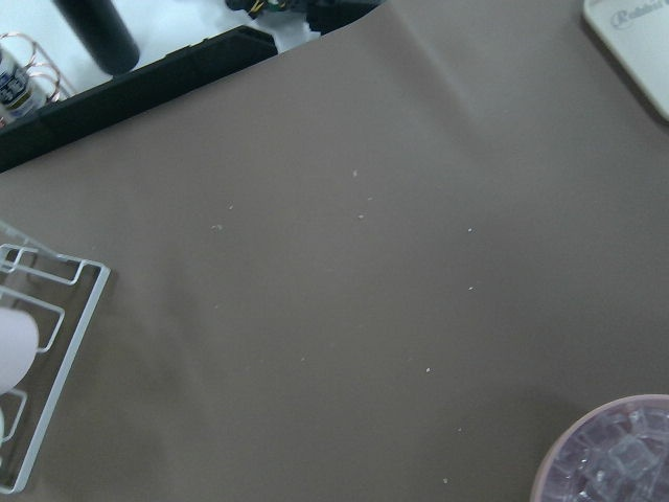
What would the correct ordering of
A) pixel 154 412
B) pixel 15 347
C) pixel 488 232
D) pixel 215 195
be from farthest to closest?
pixel 215 195 → pixel 488 232 → pixel 154 412 → pixel 15 347

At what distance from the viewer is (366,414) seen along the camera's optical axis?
0.464 metres

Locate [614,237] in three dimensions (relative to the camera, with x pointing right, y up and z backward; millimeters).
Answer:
(292, 17, -508)

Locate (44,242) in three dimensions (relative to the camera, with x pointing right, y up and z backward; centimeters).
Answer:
(-33.2, 1.4, -55.5)

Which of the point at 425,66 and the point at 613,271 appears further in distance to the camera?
the point at 425,66

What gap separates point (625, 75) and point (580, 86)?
0.056m

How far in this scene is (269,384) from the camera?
48.1 cm

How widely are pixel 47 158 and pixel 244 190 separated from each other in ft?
0.836

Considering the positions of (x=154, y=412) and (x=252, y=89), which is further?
(x=252, y=89)

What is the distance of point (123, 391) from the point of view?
489mm

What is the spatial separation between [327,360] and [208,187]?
9.59 inches

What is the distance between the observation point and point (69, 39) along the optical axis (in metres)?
0.771

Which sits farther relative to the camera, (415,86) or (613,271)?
(415,86)

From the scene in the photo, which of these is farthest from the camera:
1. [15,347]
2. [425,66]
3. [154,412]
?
[425,66]

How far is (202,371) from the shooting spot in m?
0.490

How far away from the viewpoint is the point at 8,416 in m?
0.483

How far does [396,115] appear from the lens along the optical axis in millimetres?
581

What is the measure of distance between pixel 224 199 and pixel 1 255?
25.7 cm

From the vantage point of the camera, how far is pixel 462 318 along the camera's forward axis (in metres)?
0.490

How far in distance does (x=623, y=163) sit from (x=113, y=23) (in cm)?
70.5

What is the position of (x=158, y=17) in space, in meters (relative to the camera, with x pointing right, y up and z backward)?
(-0.290, 0.389, -0.798)

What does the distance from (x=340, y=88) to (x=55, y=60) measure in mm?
487

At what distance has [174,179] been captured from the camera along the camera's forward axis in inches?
22.53
